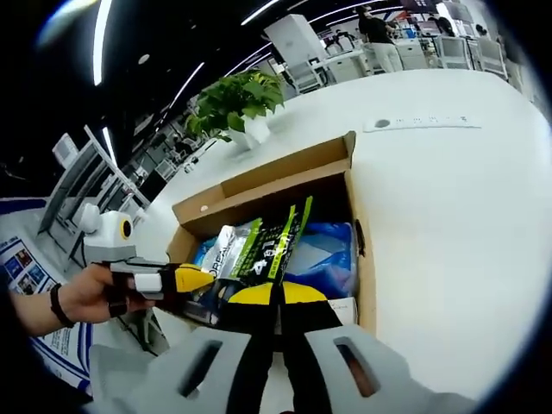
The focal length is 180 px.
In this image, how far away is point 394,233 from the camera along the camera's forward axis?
7.13 inches

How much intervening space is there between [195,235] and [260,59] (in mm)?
6310

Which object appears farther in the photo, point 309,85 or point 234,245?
point 309,85

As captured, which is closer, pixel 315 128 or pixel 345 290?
pixel 345 290

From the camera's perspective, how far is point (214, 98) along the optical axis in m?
0.465

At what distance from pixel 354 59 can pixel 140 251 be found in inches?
134.39

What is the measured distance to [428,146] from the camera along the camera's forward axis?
223mm

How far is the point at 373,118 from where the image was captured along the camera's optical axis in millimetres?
367

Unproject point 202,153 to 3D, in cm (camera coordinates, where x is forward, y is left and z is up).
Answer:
(128.5, 57.5, 38.6)

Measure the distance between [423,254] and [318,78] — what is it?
10.514 feet

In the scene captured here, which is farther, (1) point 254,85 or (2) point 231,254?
(1) point 254,85

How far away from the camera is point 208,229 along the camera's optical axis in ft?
0.945

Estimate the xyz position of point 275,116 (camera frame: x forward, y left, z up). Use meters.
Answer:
(0.841, 0.006, 0.438)

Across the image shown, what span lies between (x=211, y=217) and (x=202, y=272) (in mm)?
97

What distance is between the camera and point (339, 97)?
59.3 centimetres

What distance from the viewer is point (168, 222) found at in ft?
2.183

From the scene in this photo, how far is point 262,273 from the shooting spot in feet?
0.464

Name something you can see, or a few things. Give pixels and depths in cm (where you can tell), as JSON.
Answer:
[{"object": "open brown cardboard shoe box", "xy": [259, 185]}, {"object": "white pot", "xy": [256, 132], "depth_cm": 62.5}, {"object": "white power strip", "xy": [423, 123], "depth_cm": 26.0}, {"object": "table", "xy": [448, 216]}]
